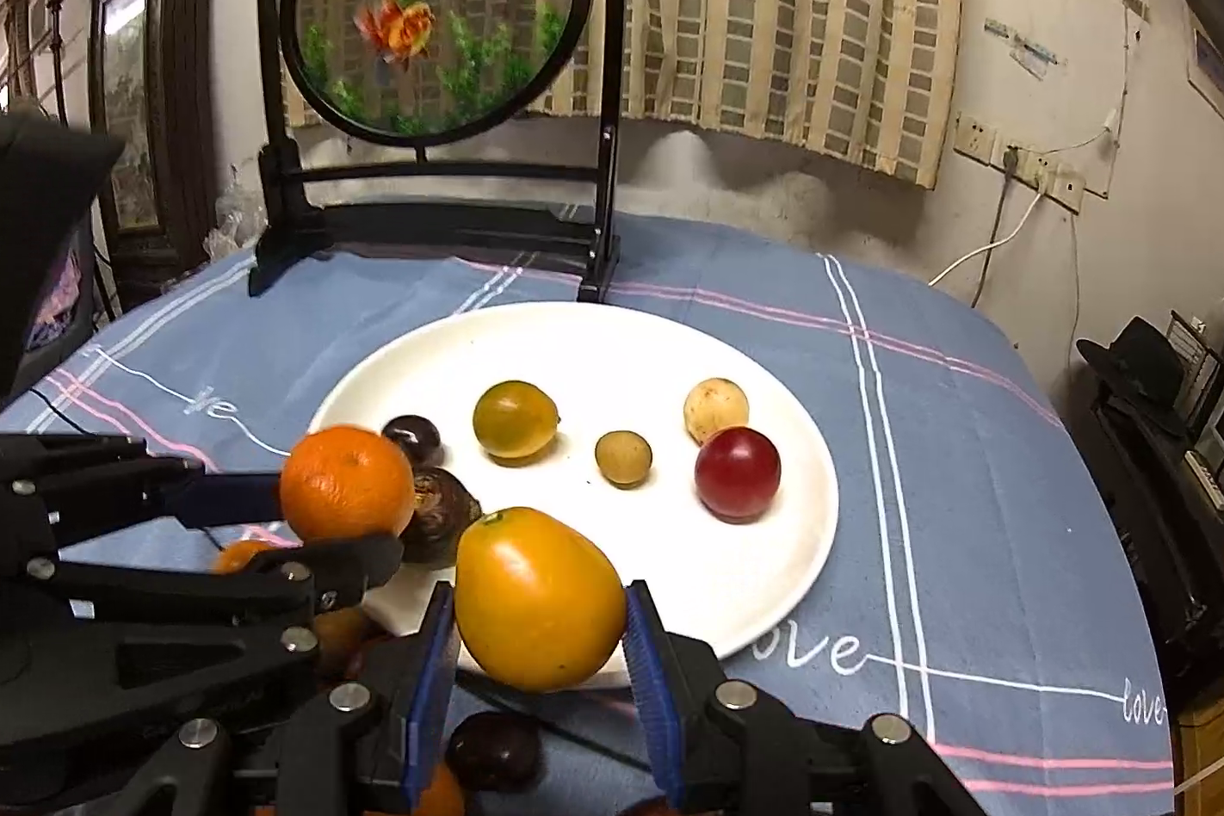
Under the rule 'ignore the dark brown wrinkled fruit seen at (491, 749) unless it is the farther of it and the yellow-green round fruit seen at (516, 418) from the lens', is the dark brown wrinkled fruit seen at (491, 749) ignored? Yes.
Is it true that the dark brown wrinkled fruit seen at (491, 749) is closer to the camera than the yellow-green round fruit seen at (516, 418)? Yes.
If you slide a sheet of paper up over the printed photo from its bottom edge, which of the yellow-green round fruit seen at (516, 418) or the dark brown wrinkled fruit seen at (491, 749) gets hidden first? The dark brown wrinkled fruit.
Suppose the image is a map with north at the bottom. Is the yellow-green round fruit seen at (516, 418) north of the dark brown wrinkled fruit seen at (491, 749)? No.
